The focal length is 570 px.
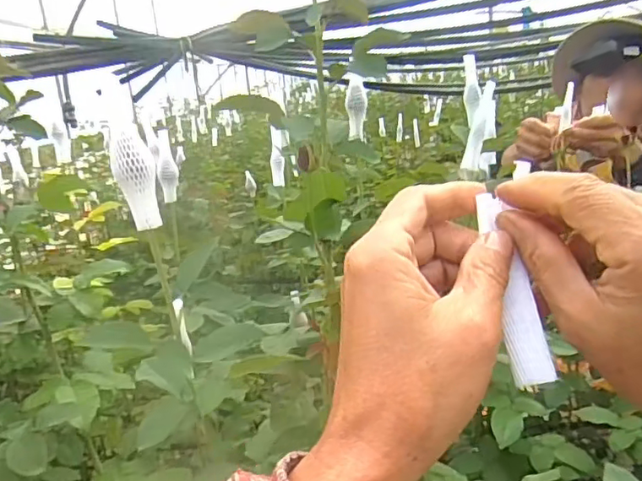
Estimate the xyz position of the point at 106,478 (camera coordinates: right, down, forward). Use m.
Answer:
(-0.248, 0.276, 0.656)

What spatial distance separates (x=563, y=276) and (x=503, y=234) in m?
0.04

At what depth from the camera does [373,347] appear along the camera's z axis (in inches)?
9.31

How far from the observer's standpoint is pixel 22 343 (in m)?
0.62

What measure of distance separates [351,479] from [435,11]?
1482mm

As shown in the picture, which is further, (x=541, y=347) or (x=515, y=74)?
(x=515, y=74)

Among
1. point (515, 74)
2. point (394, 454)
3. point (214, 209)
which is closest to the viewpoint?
point (394, 454)

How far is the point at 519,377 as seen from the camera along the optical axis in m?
0.25

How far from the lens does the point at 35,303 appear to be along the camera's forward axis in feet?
2.03

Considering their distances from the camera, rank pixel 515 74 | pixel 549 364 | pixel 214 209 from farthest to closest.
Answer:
pixel 515 74, pixel 214 209, pixel 549 364

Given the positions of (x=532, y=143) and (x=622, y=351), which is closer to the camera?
(x=622, y=351)

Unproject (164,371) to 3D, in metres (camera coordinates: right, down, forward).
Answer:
(-0.120, 0.101, 0.435)

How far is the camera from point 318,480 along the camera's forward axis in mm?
229

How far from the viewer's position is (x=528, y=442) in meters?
0.73

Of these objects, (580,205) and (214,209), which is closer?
(580,205)

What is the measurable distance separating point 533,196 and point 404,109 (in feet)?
6.25

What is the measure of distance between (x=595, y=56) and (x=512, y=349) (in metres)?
1.22

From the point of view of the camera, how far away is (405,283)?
24.2cm

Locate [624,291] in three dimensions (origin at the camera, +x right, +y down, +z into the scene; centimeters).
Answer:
(12.2, 2.0, 22.7)

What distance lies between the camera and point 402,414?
0.736ft

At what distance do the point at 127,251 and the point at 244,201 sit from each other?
223 mm

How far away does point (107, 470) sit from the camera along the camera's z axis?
671mm

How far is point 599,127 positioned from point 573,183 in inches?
31.30
